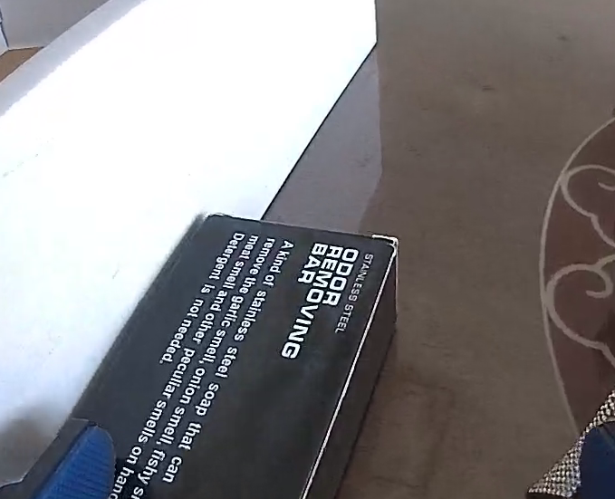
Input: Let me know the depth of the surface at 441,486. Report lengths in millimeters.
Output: 139 millimeters.
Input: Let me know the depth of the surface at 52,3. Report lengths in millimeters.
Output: 346 millimeters.
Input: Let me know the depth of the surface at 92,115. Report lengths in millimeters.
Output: 120 millimeters.
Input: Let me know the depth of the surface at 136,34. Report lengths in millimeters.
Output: 127 millimeters.
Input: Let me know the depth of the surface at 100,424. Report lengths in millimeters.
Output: 126 millimeters.
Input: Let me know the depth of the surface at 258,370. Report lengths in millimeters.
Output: 131 millimeters.
